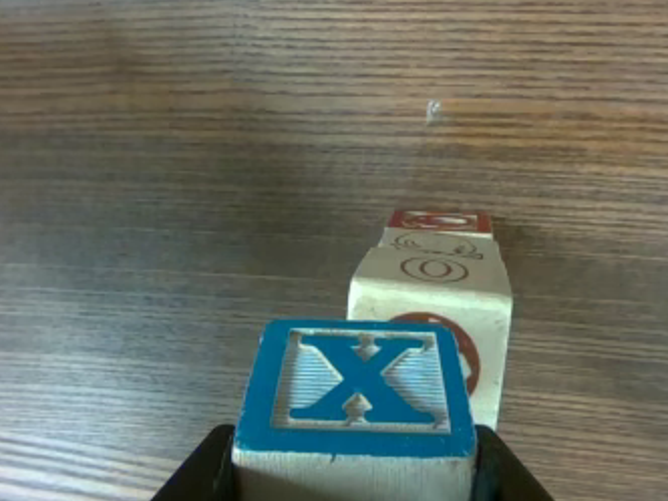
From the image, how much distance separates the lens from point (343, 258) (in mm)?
217

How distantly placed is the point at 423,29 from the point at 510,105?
0.115 ft

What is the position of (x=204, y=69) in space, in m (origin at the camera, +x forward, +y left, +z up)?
(0.212, 0.042, 0.059)

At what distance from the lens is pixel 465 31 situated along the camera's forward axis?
19.3 centimetres

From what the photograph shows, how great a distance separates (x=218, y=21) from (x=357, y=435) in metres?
0.164

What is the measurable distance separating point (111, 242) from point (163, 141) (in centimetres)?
4.2

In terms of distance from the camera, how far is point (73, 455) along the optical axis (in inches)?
10.15

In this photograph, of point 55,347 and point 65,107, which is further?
point 55,347

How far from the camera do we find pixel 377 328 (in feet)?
0.320

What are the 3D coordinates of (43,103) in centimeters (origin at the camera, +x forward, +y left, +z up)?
(22.6, 10.0, 5.1)

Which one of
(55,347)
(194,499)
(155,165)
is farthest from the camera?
(55,347)

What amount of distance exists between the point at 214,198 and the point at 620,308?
0.448 feet

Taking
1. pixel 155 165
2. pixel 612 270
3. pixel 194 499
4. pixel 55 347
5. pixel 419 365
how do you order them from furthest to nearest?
pixel 55 347 → pixel 155 165 → pixel 612 270 → pixel 419 365 → pixel 194 499

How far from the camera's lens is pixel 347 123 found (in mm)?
206

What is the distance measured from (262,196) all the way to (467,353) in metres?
0.114

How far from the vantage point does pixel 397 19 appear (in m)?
0.196

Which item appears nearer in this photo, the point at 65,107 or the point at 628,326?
the point at 628,326

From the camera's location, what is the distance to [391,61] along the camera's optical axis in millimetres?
199

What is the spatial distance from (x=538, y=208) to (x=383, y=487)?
0.141 metres

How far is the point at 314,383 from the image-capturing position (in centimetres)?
8.9

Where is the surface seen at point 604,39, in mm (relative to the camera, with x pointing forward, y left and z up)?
(185, -79, 62)

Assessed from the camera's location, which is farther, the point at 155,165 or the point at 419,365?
the point at 155,165

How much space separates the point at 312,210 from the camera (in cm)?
21.6
